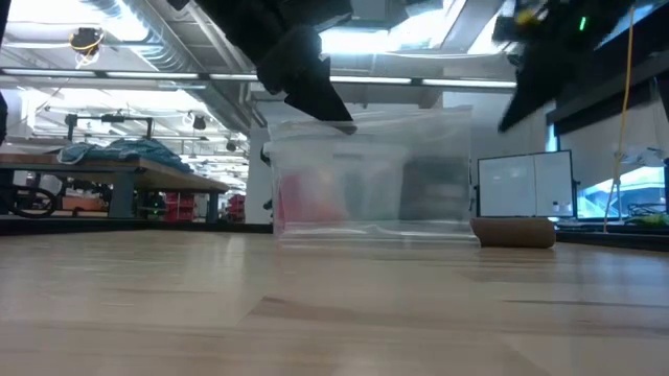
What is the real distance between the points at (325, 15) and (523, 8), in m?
0.220
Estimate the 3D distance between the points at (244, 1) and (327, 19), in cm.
8.9
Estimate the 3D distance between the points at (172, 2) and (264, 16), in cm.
9.5
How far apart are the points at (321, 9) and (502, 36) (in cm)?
22.9
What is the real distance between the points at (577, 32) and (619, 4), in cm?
4.2
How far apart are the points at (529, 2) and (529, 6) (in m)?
0.004
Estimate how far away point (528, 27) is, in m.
0.386
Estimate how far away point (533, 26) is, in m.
0.380
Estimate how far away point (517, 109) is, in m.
0.396
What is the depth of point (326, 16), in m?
0.331
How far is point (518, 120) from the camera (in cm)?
40.0
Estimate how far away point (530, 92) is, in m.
0.386
